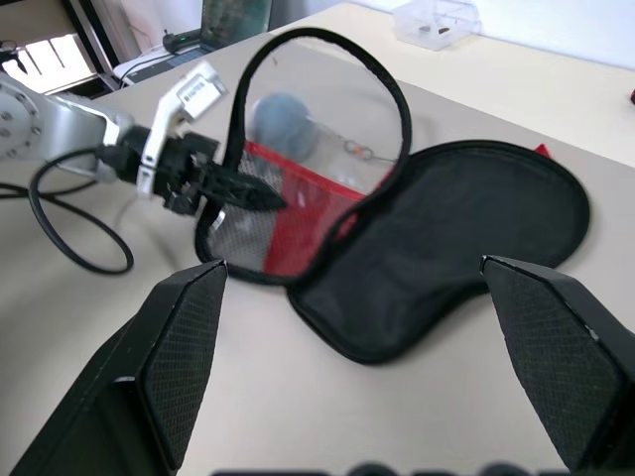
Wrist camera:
So how far is the red panel located at (298, 213) from the surface at (245, 164), in cm?
=> 6.7cm
In the actual world, the surface at (357, 317) is how far from the surface at (338, 291), in cm?
=> 2.9cm
I'd like the distance from the camera to the red panel located at (298, 213). In cm, please.
=> 36.3cm
Check whether the distance from the camera to the surface at (304, 233) is below 20cm.
=> no
distance camera the surface at (317, 207)
In cm, please.
=> 36.7cm
The surface at (338, 291) is less than 70cm from camera, true?
=> yes
Depth of the surface at (357, 317) from the viewer, in cm?
=> 29.9cm
What's the depth of the surface at (532, 219) in this frame, in cm?
=> 34.2cm
